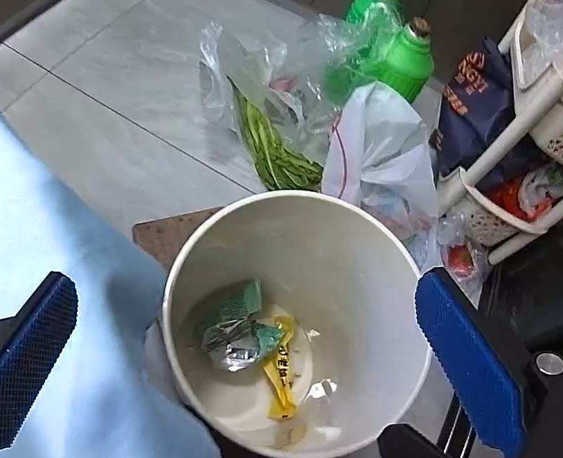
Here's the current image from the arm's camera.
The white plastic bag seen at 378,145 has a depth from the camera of 75.9 cm.
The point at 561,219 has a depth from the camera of 72.8 cm.
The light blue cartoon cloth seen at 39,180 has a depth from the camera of 17.7 cm.
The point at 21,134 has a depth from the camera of 76.7 cm.
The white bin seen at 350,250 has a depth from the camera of 36.1 cm.
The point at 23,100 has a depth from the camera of 80.1 cm.
